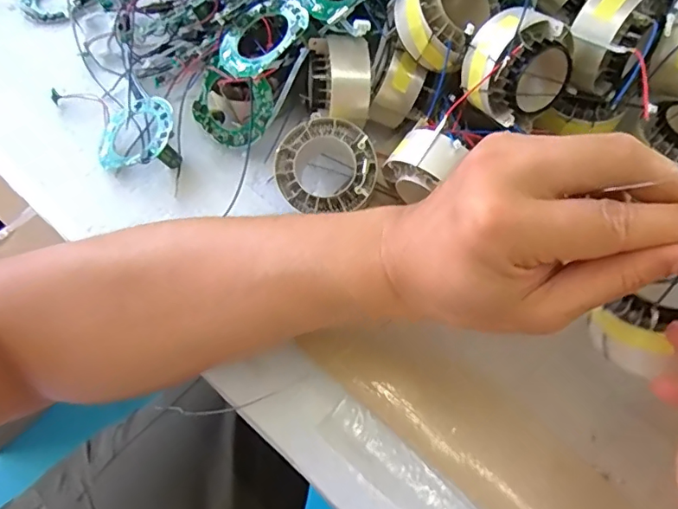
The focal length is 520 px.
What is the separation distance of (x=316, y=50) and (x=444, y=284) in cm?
20.8

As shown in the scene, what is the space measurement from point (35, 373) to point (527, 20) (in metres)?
0.333

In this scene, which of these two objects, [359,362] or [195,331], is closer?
[195,331]

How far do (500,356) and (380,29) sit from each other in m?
0.234

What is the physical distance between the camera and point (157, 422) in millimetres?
480

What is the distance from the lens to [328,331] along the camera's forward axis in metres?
0.300

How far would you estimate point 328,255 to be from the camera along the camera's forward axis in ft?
0.832

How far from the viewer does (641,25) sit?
0.297 m

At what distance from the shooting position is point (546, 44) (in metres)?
0.292

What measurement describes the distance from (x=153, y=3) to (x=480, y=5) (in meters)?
0.288

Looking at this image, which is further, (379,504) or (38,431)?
(38,431)

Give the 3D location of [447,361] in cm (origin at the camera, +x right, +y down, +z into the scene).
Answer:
(6.4, 6.2, 30.5)

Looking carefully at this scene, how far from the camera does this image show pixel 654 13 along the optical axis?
0.316m

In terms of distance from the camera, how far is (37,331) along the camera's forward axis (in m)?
0.280

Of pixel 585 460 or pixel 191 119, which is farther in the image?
pixel 191 119

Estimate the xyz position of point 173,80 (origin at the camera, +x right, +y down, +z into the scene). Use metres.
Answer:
(-0.132, -0.139, 0.415)

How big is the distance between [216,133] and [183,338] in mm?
180

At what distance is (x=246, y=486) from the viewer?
19.13 inches

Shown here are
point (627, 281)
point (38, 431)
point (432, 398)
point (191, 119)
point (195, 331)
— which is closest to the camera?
point (627, 281)

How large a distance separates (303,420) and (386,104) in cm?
21.4

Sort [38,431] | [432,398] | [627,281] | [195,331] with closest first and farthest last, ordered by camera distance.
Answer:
[627,281]
[195,331]
[432,398]
[38,431]

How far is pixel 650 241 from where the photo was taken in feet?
0.635

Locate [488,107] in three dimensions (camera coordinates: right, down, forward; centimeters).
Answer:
(9.3, -9.1, 31.5)
